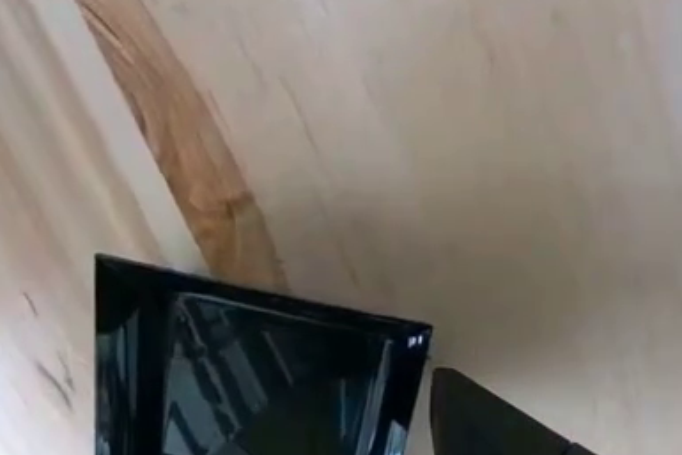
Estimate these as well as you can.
Prompt: State whether the square black mini plate @ (213, 346) appears left or right of the gripper.
Response: left

Prompt: With 2 centimeters more along my pointing direction, would I still be short of the square black mini plate @ (213, 346)? True or false?
Response: false

Prompt: What's the vertical misalignment between the gripper heading and the square black mini plate @ (213, 346), seen in the wrist cam? In cm, please. Leave out the unit. Positive means down.
Response: -0.7

